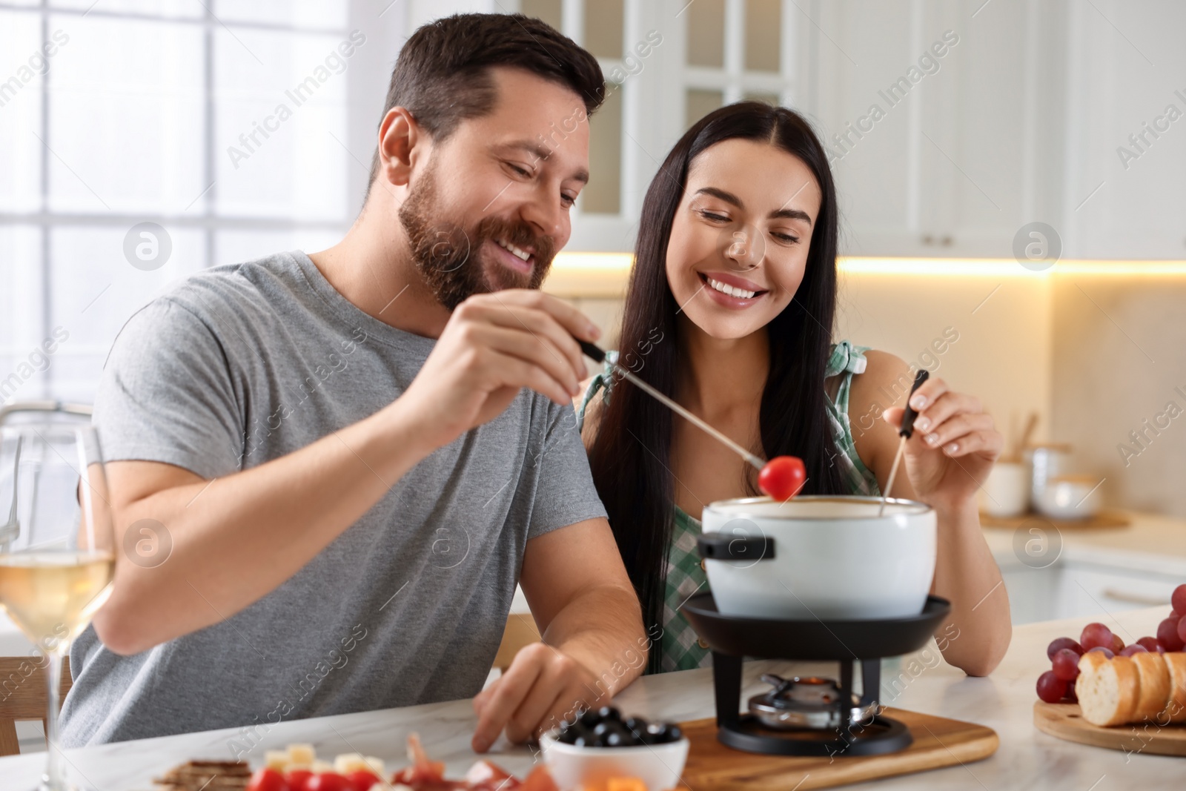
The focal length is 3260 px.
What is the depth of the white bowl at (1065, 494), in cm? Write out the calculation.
Edges: (1036, 496), (1103, 496)
Real size ≈ 12.1 cm
Size in pixels = 1103 - 1036 = 67 px
Distance = focal length × real size / size in pixels = 3260 × 12.1 / 67 = 588.7 cm
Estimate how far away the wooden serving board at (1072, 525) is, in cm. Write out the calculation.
Edges: (980, 521), (1130, 521)
Real size ≈ 27.0 cm
Size in pixels = 1130 - 980 = 150 px
Distance = focal length × real size / size in pixels = 3260 × 27.0 / 150 = 586.8 cm
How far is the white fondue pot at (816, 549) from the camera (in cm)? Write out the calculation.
Edges: (698, 554), (936, 554)
Real size ≈ 18.3 cm
Size in pixels = 936 - 698 = 238 px
Distance = focal length × real size / size in pixels = 3260 × 18.3 / 238 = 250.7 cm
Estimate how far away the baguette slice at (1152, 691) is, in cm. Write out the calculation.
Edges: (1149, 652), (1151, 720)
Real size ≈ 5.4 cm
Size in pixels = √((1151 - 1149)² + (720 - 652)²) = 68 px
Distance = focal length × real size / size in pixels = 3260 × 5.4 / 68 = 258.9 cm
